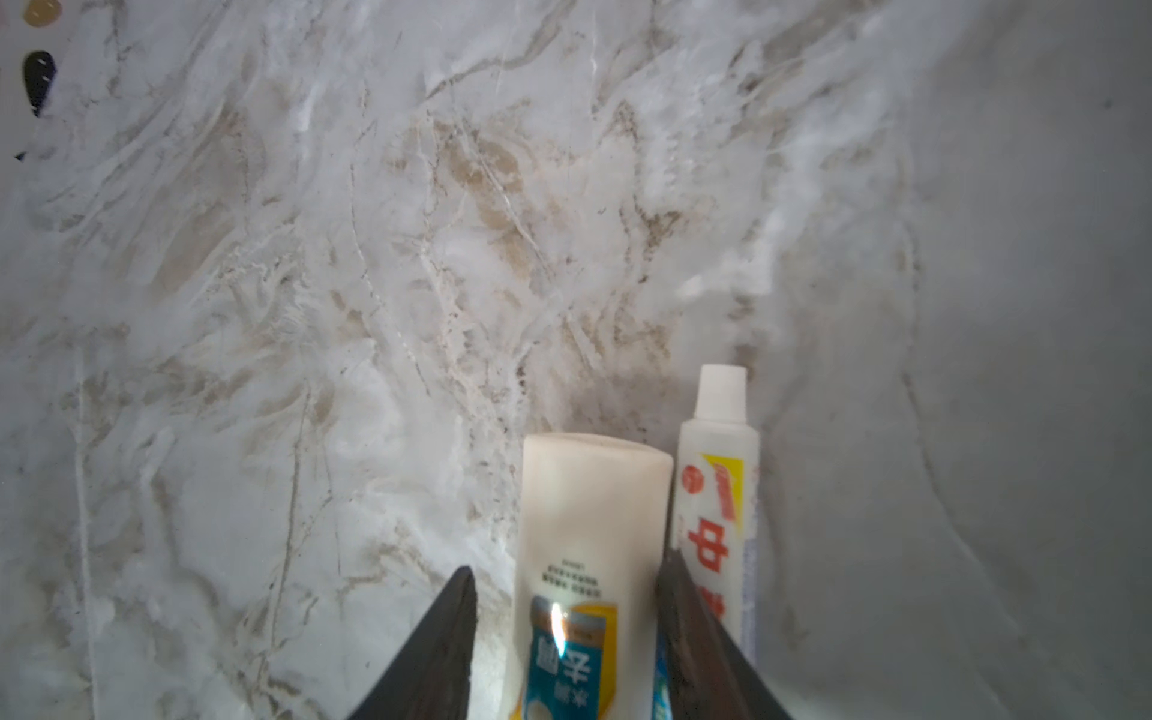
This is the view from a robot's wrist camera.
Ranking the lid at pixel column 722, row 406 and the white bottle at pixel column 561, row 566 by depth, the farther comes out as the lid.
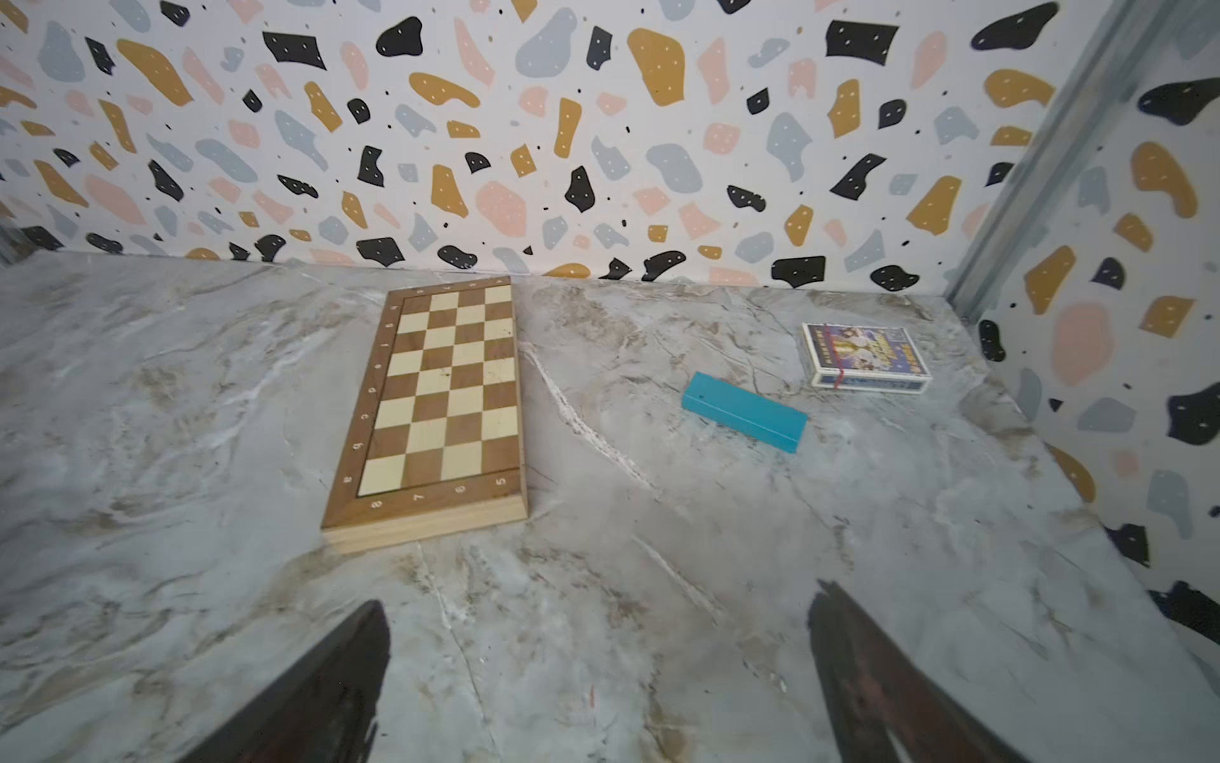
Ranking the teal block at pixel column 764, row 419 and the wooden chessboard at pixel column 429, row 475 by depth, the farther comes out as the teal block.
